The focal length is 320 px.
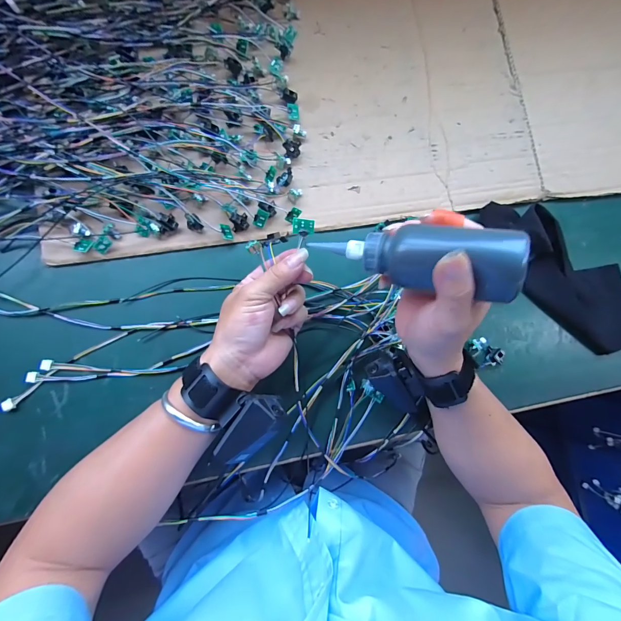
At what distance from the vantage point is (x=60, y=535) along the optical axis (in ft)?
0.831

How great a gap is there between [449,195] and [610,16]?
14.94 inches

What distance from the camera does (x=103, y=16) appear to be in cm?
36.0

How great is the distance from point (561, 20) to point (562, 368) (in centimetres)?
47.7

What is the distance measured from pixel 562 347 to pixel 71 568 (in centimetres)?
53.5

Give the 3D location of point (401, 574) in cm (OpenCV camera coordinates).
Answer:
(8.8, 25.5, 31.1)

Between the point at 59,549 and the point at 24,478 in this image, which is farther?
the point at 24,478

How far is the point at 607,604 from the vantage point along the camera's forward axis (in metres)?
0.217

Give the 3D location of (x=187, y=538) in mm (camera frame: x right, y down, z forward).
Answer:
(-156, 289, 413)

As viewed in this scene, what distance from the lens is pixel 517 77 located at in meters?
0.426

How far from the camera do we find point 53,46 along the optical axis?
1.134 feet

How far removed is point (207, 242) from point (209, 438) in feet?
0.672

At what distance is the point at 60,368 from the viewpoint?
1.087 feet

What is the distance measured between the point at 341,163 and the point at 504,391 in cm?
33.2

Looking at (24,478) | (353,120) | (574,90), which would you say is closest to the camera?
(24,478)

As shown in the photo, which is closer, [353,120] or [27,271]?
[27,271]

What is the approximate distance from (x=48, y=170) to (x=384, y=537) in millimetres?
497

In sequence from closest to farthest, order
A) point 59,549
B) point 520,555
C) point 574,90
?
1. point 59,549
2. point 520,555
3. point 574,90

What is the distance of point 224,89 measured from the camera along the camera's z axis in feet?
1.211

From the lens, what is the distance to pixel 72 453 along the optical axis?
32.1 centimetres

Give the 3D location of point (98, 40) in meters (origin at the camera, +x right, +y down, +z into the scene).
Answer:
(-0.228, -0.291, 0.351)

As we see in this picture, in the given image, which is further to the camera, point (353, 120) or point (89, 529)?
point (353, 120)

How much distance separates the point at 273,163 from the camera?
0.374 metres
